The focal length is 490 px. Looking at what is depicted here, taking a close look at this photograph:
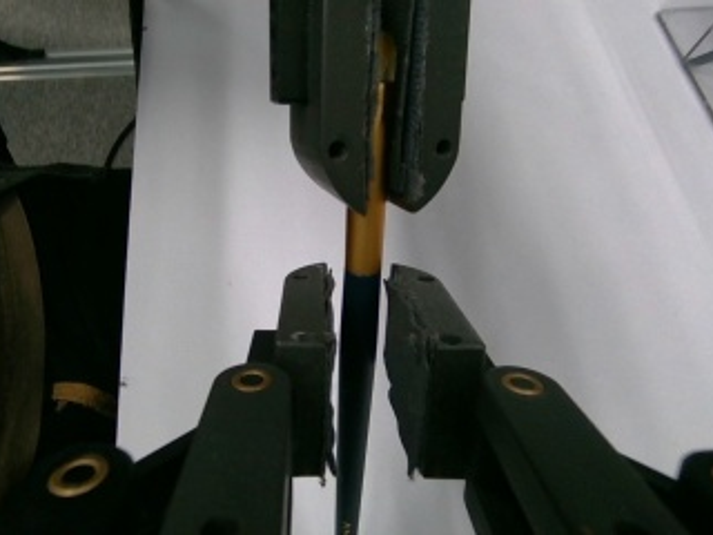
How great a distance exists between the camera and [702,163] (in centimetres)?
25.6

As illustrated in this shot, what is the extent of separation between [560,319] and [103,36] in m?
1.29

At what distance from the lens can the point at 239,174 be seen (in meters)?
0.23

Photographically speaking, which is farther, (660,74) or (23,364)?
(660,74)

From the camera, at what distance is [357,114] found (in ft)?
0.23

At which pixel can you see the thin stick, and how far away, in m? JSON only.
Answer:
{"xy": [362, 277], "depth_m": 0.088}

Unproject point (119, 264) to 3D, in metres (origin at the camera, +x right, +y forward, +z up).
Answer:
(-0.163, 0.318, 0.002)

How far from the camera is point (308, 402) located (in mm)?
72

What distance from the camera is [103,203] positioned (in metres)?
0.34

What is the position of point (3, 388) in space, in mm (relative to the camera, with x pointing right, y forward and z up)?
(-193, 245, -67)

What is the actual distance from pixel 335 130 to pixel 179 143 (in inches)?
7.42

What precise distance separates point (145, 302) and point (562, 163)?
0.679ft

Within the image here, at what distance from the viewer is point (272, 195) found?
0.738 ft

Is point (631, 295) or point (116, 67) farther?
point (116, 67)

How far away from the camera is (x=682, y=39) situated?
11.27 inches

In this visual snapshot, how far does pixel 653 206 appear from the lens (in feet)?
0.79

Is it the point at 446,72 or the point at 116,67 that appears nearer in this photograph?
the point at 446,72
